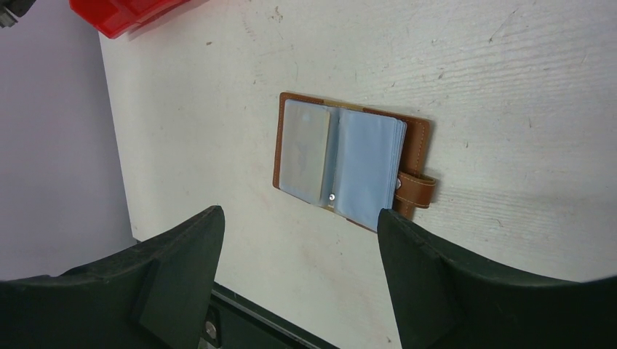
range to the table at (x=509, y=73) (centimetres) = 19.7
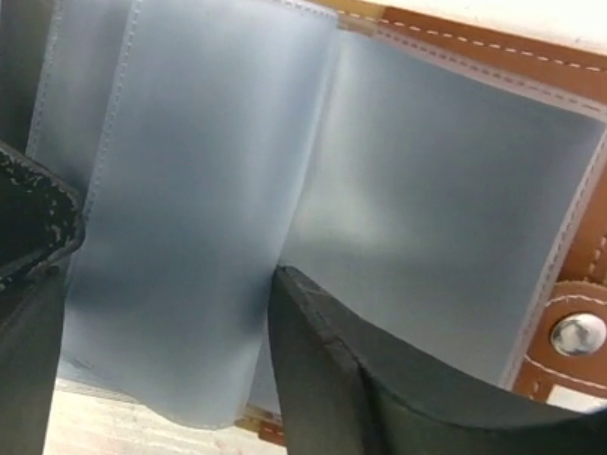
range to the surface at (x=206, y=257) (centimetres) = 14.3
